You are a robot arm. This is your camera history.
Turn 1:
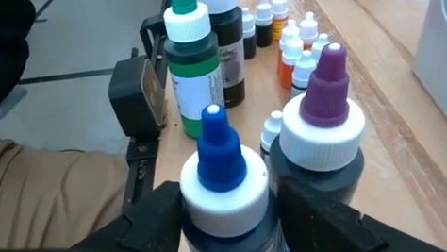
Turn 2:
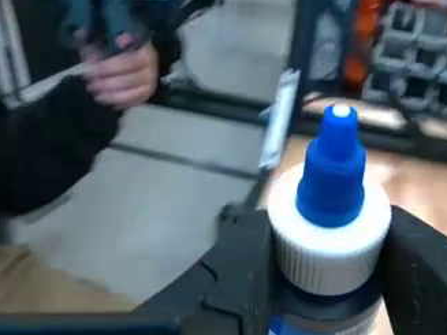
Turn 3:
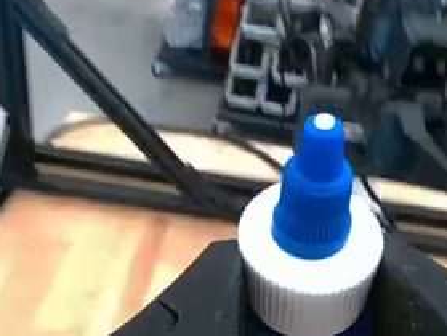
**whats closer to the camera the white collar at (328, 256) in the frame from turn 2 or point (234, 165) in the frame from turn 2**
the white collar at (328, 256) in the frame from turn 2

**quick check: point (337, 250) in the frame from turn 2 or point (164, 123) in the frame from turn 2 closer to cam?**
point (337, 250) in the frame from turn 2

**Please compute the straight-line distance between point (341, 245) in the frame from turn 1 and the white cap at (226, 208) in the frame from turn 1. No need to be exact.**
around 3 cm

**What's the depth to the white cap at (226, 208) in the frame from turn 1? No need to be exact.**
around 9 cm

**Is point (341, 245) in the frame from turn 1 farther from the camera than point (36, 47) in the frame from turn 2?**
nope

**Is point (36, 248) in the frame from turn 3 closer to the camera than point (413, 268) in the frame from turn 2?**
nope

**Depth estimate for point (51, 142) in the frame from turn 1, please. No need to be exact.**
around 141 cm

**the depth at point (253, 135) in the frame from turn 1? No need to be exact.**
around 24 cm

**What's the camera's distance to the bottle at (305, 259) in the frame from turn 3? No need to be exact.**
around 9 cm

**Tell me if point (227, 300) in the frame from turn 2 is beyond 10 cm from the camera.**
nope

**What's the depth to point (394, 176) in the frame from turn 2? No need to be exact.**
around 62 cm

